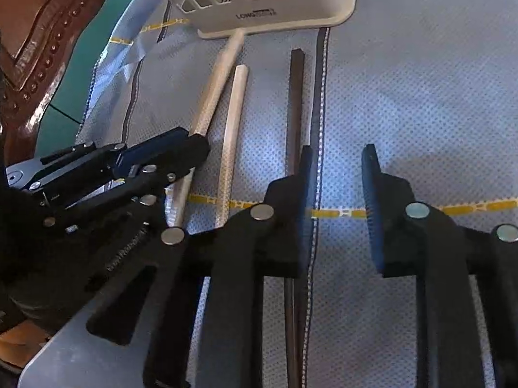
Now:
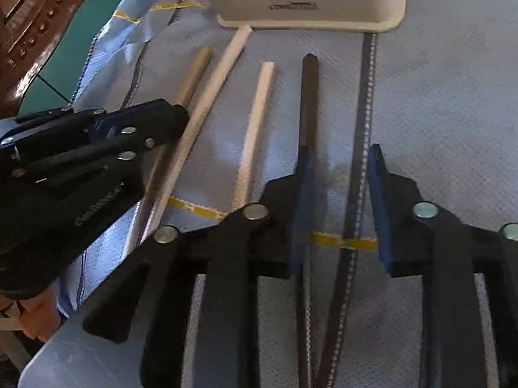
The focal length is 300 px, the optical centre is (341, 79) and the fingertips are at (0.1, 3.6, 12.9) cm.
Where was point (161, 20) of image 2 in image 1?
[151, 39]
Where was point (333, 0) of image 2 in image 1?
[286, 4]
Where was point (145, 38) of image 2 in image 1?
[139, 57]
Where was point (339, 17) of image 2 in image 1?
[295, 17]
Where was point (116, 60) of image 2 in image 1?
[116, 80]
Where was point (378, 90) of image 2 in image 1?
[330, 78]
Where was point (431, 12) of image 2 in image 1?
[380, 0]
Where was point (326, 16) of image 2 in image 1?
[284, 18]
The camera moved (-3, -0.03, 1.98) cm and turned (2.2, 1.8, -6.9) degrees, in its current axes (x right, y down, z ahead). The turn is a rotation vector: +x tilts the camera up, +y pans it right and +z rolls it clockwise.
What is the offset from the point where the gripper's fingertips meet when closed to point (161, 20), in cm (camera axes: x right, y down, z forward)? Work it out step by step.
In image 1: (151, 39)
Lens distortion: too large to triangulate
Depth ≈ 21.3 cm
Right of the camera ≈ -14.9 cm
Down from the camera ≈ -4.9 cm
From the fingertips = (right, down, depth) - fingertips = (-14.9, -4.9, 21.3) - (0.1, 3.6, 12.9) = (-15.0, -8.5, 8.4) cm
Is that point where the fingertips would close? no
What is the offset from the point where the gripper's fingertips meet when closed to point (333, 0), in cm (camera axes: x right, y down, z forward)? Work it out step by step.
In image 1: (286, 4)
Lens distortion: small
Corrected for the turn = (286, 4) rotated by (-2.2, -1.8, 6.9) degrees = (285, 9)
Disparity in x = 285 - 333 = -48 px
Pixels from centre = 285 - 341 = -56 px
Depth = (focal length * move right - pixels from centre * move ahead) / disparity = (300 * (-3) - (-56) * 1.98) / (-48) = (-900 - (-110.88)) / (-48) = -789.12 / (-48) = 16.4 cm
Right of the camera = (x - centre x) * depth / focal length = (333 - 341) * 16.4 / 300 = -0.4 cm
Down from the camera = (y - centre y) * depth / focal length = (0 - 79) * 16.4 / 300 = -4.3 cm
From the fingertips = (right, down, depth) - fingertips = (-0.4, -4.3, 16.4) - (0.1, 3.6, 12.9) = (-0.5, -7.9, 3.5) cm
Is that point where the fingertips would close? no
